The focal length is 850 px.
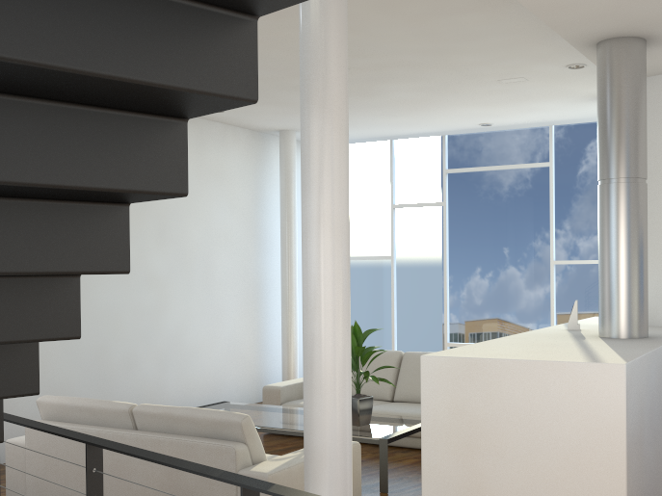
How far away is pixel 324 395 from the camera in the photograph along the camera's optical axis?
2.55 metres

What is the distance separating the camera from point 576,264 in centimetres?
728

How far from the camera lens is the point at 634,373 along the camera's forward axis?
290 centimetres

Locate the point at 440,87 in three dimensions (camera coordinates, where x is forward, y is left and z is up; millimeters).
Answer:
(5824, -749, 1093)

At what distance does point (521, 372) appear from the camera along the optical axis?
2.96m

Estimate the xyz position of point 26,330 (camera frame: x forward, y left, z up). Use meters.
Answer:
(2.12, 0.74, -0.20)

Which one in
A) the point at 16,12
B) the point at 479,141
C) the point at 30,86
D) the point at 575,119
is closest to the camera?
the point at 16,12

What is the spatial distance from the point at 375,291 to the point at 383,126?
170 cm

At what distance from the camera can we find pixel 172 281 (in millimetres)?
6655

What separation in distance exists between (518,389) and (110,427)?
79.1 inches

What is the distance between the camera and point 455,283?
785 centimetres

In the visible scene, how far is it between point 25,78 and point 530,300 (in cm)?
647

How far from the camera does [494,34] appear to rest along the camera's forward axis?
178 inches

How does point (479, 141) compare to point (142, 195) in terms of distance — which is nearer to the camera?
point (142, 195)

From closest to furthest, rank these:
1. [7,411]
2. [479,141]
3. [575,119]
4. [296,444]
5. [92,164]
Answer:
[92,164]
[7,411]
[296,444]
[575,119]
[479,141]

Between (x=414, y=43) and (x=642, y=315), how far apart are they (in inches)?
76.5

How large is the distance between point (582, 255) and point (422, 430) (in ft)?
14.9

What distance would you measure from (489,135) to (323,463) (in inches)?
221

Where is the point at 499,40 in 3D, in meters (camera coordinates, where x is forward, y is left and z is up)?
(4.65, -0.92, 1.13)

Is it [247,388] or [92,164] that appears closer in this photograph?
[92,164]

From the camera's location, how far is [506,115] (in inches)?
271

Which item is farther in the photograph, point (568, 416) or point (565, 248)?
point (565, 248)

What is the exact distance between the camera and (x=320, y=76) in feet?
8.45
